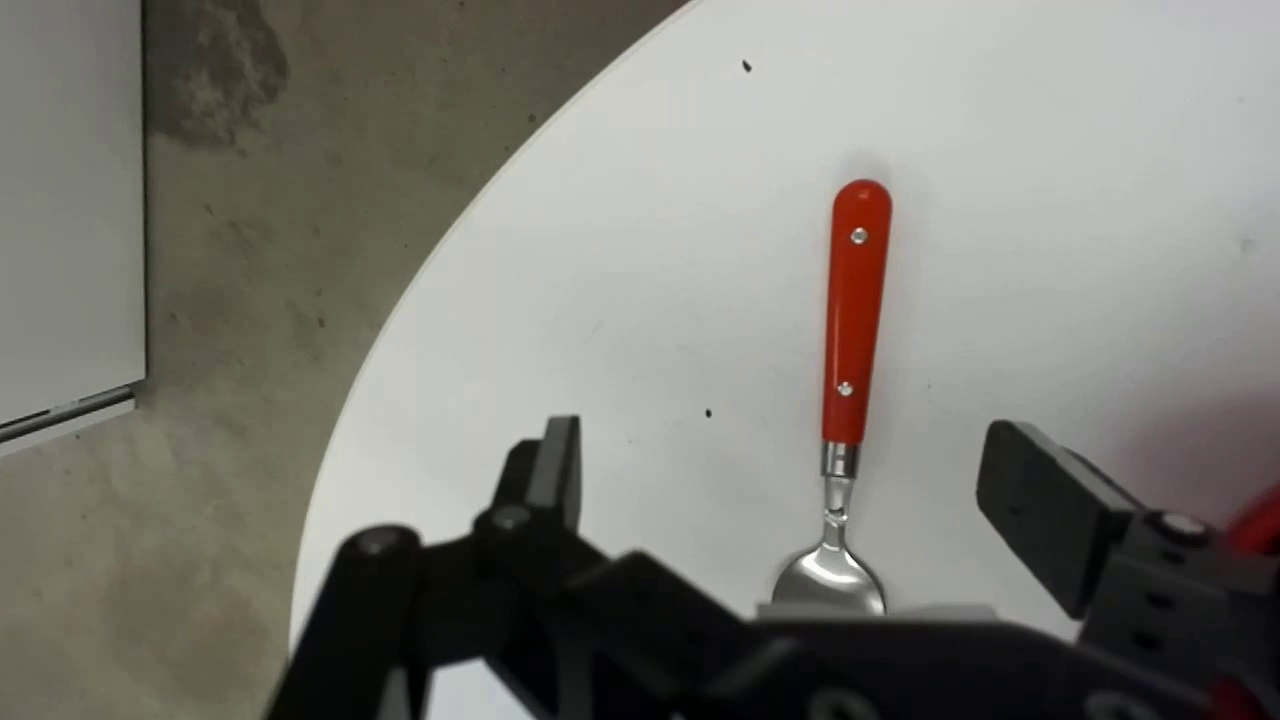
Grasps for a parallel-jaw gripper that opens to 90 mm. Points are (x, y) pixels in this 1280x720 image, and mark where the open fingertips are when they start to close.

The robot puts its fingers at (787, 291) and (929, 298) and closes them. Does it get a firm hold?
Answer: Yes

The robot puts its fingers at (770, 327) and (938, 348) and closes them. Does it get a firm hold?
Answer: Yes

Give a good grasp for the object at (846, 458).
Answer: [[794, 337], [912, 346]]

